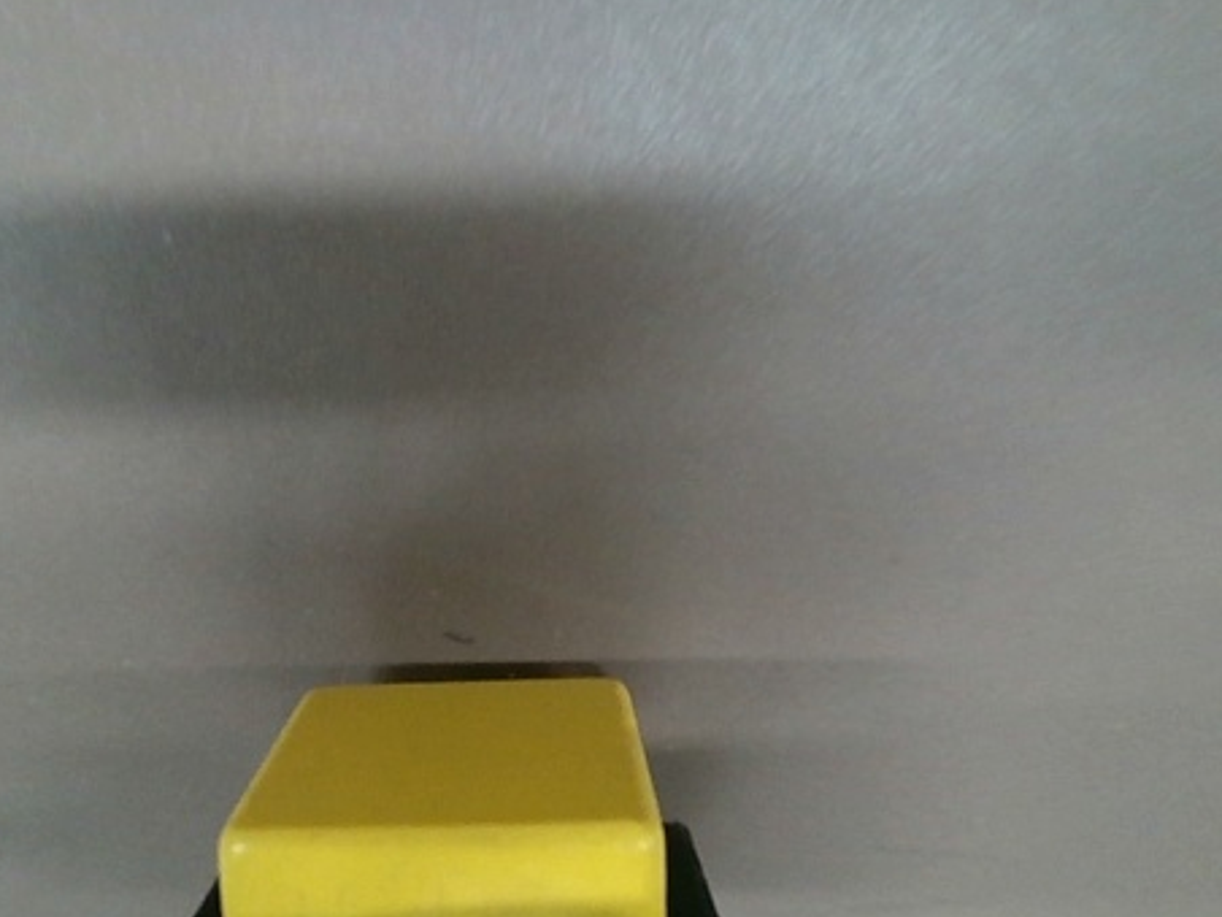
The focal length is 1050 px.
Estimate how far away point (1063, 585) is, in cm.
15.5
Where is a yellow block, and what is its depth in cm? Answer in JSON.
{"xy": [442, 848], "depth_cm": 11.4}
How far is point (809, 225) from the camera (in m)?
0.14
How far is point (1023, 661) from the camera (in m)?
0.16
